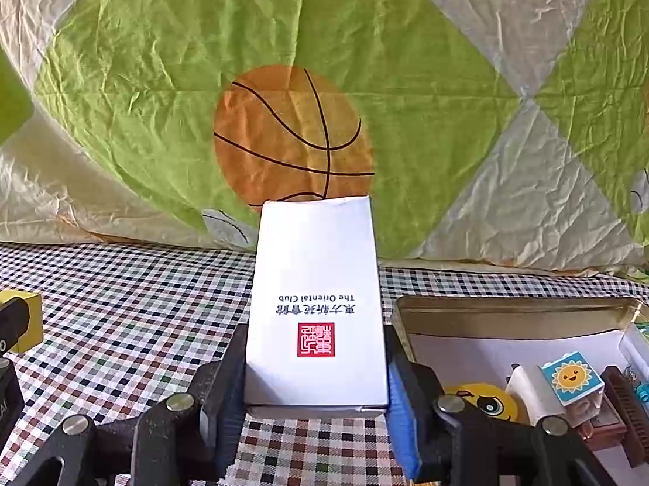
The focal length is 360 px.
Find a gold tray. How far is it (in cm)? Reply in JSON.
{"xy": [502, 307], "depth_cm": 25.7}
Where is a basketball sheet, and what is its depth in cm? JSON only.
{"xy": [309, 32], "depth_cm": 28.7}
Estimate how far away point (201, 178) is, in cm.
33.8
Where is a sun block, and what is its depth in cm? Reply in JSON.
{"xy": [572, 380], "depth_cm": 16.7}
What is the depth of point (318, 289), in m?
0.112
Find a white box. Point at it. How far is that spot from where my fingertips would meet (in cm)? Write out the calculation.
Where the fingertips would meet: at (315, 340), depth ≈ 12.9 cm
White box: at (316, 301), depth ≈ 10.9 cm
Forward = object depth − fingertip depth = 10.9 − 12.9 = -2.0 cm
Right of the fingertips ≈ 0.0 cm
Down from the fingertips ≈ -1.8 cm
Straight-line distance = √(forward² + right² + down²) = √((-2.0)² + 0.0² + (-1.8)²) = 2.7 cm
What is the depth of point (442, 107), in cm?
31.7
